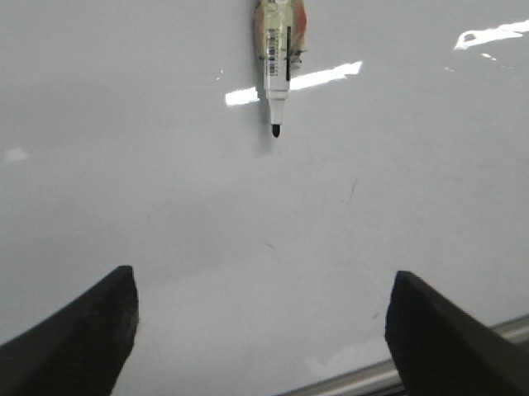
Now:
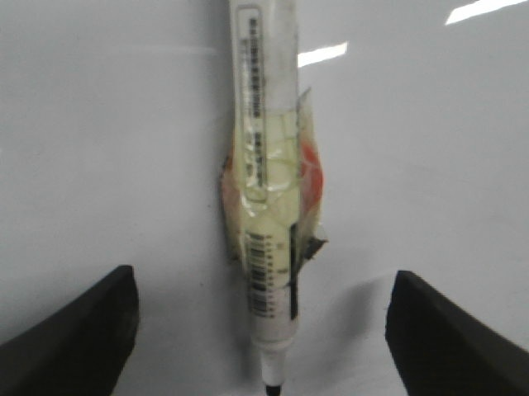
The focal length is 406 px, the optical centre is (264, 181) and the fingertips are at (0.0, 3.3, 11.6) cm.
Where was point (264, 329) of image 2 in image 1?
[272, 83]
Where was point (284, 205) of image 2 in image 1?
[285, 14]
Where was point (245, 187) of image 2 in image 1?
[267, 6]
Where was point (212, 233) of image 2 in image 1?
[247, 52]
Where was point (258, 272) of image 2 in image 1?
[271, 50]
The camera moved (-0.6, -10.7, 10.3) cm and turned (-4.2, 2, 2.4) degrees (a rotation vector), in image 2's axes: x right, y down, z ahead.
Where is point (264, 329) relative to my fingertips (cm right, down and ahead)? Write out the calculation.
Same point in image 1: (272, 83)
Lens distortion: small
Without the rotation = (272, 83) rotated by (4.2, -2, -2.4) degrees = (253, 51)
Parallax in y = 51 - 329 = -278 px
Pixels from centre = 51 - 181 = -130 px
Depth = (focal length × move down - pixels from centre × move ahead) / parallax = (406 × (-10.7) - (-130) × 10.3) / (-278) = (-4344.2 - (-1339)) / (-278) = -3005.2 / (-278) = 10.8 cm
Right of the camera = (x - centre x) × depth / focal length = (264 - 264) × 10.8 / 406 = 0.0 cm
Down from the camera = (y - centre y) × depth / focal length = (329 - 181) × 10.8 / 406 = 3.9 cm
Offset = (right, down, depth) - fingertips = (0.0, 3.9, 10.8) - (0.0, 3.3, 11.6) = (0.0, 0.6, -0.8) cm
Between the fingers? yes
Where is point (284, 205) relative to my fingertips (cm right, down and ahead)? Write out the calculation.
Same point in image 1: (285, 14)
Lens distortion: small
Without the rotation = (285, 14) rotated by (4.2, -2, -2.4) degrees = (263, -22)
Parallax in y = -22 - 205 = -227 px
Pixels from centre = -22 - 181 = -203 px
Depth = (focal length × move down - pixels from centre × move ahead) / parallax = (406 × (-10.7) - (-203) × 10.3) / (-227) = (-4344.2 - (-2090.9)) / (-227) = -2253.3 / (-227) = 9.9 cm
Right of the camera = (x - centre x) × depth / focal length = (284 - 264) × 9.9 / 406 = 0.5 cm
Down from the camera = (y - centre y) × depth / focal length = (205 - 181) × 9.9 / 406 = 0.6 cm
Offset = (right, down, depth) - fingertips = (0.5, 0.6, 9.9) - (0.0, 3.3, 11.6) = (0.5, -2.7, -1.7) cm
Between the fingers? no
